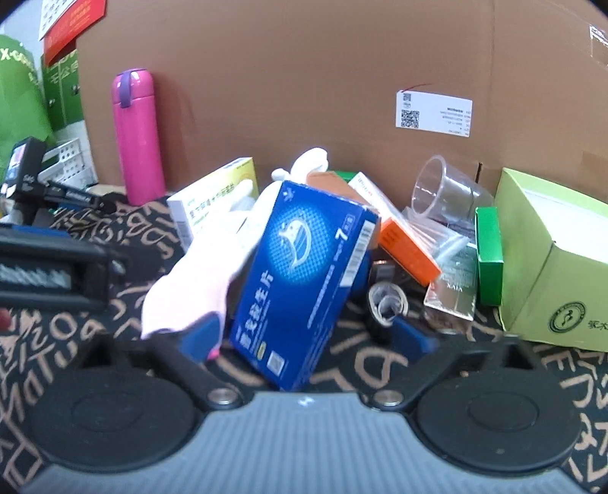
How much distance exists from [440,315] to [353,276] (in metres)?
0.084

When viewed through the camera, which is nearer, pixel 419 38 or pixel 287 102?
pixel 419 38

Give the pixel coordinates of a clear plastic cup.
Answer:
(448,192)

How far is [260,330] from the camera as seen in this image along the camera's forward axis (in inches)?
6.19

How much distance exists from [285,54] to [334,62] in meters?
0.054

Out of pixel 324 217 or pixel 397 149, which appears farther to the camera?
pixel 397 149

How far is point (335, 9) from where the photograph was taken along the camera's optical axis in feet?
0.691

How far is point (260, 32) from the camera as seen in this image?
24.4cm

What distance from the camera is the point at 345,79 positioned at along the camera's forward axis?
25.4cm

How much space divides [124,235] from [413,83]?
36.4 cm

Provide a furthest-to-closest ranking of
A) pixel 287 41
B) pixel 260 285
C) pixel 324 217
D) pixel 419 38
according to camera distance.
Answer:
pixel 287 41, pixel 419 38, pixel 260 285, pixel 324 217

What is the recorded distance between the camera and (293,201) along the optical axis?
0.497ft

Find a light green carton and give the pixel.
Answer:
(551, 266)

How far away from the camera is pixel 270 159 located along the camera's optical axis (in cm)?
33.0

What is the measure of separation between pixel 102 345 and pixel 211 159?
1.080 ft

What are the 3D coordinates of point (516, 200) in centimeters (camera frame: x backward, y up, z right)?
(-21.1, 4.3, 20.0)

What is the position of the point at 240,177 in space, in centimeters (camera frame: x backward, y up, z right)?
(-29.3, 7.4, -7.0)

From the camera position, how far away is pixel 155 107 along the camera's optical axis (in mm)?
333

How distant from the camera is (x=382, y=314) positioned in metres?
0.185

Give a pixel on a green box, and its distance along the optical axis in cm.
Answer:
[488,258], 17.4 cm

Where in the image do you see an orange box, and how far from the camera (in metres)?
(407, 247), 0.186 metres
